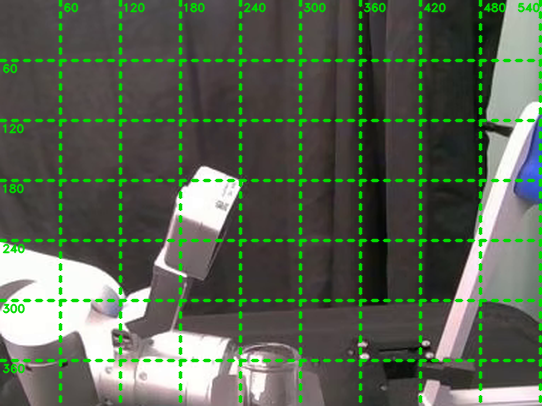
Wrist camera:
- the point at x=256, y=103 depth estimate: 1.148 m
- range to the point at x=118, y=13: 1.116 m
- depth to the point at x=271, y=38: 1.117 m
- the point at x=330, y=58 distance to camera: 1.047 m
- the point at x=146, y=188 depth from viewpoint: 1.191 m
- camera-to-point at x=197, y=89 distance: 1.145 m
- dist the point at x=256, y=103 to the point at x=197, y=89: 0.127 m
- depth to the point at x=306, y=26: 1.072 m
